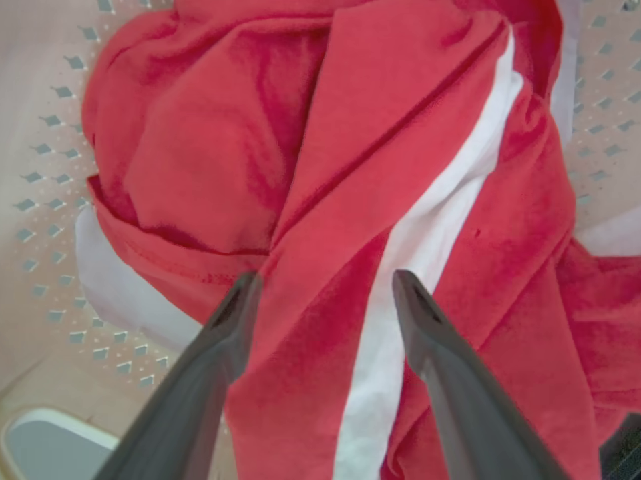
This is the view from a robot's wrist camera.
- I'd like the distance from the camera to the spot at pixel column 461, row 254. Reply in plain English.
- I'd say 137 millimetres.
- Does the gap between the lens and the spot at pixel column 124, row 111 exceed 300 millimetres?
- no
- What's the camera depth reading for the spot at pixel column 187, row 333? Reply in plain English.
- 185 millimetres.
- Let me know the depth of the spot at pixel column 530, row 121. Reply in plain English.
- 133 millimetres from the camera.
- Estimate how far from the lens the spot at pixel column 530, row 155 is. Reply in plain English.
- Depth: 136 millimetres.
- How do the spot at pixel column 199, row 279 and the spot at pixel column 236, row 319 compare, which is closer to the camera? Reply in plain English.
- The spot at pixel column 236, row 319 is nearer.
